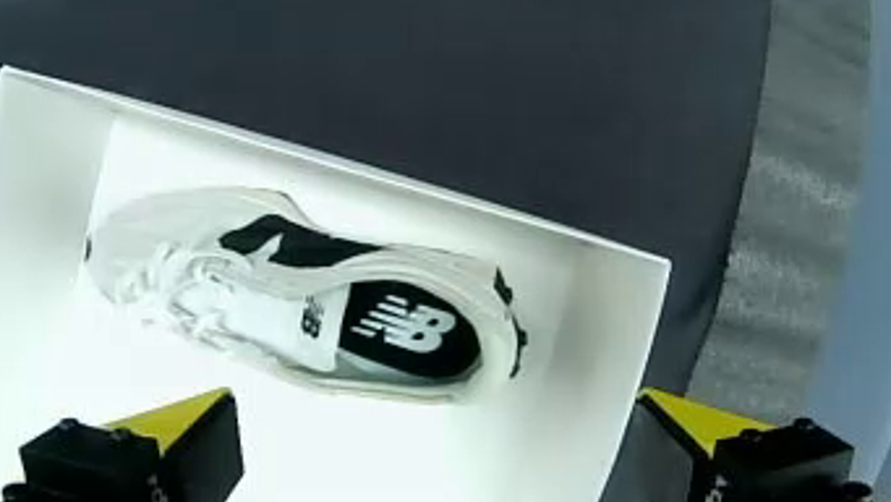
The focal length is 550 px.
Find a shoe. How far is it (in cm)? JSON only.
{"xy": [226, 267], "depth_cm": 29.0}
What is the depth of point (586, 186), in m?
0.38
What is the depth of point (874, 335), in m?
0.40
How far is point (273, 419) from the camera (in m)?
0.37
